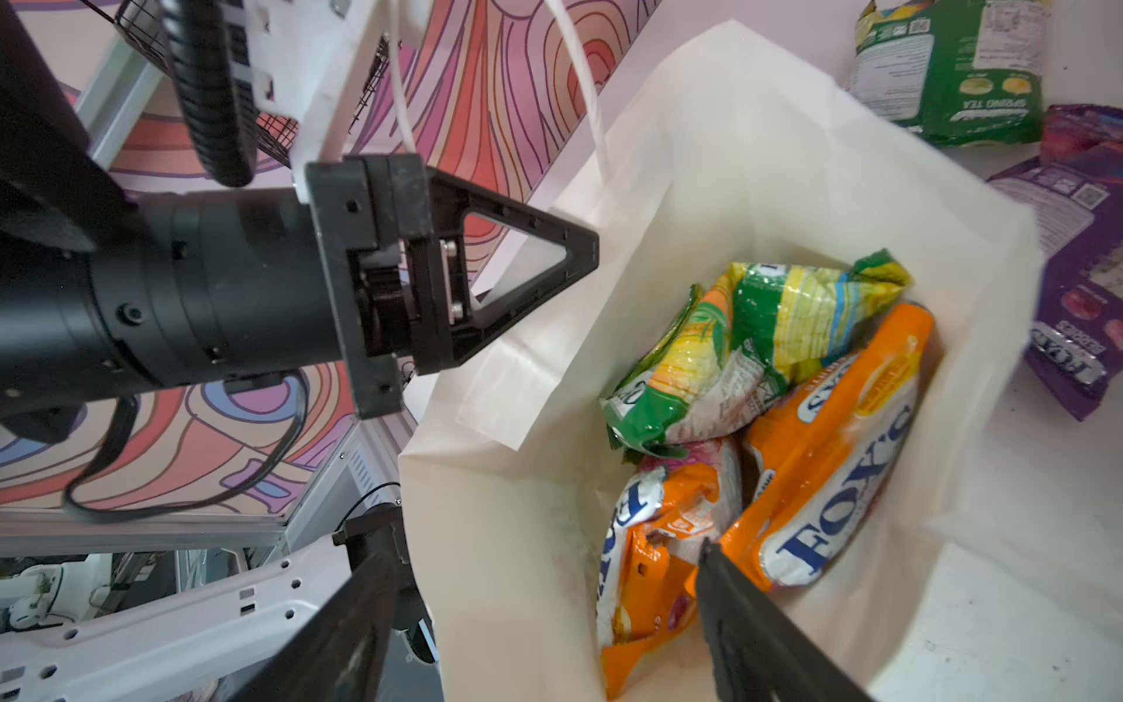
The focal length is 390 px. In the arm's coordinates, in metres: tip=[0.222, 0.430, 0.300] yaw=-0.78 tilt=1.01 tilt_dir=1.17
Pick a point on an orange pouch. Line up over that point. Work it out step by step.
Orange pouch: at (824, 442)
Going straight down, the gripper lands at: (673, 563)
Error right in the image ≈ 0.074 m
Error up in the image ≈ 0.046 m
Image right, in the arm's axes = (cos(yaw), sin(yaw)) = (cos(-0.78), sin(-0.78)) = (0.711, -0.703)
Image up, in the arm's axes = (-sin(yaw), cos(yaw)) = (0.703, 0.711)
Move = error right × image right + error up × image up = 0.074 × (0.711, -0.703) + 0.046 × (0.703, 0.711) = (0.085, -0.019) m
Target = tip + move = (0.222, 0.430) + (0.085, -0.019) = (0.307, 0.411) m
Length of the move = √(0.085² + (-0.019)²) = 0.087 m
Already lined up (within 0.02 m)? 0.087 ≥ 0.02, so no
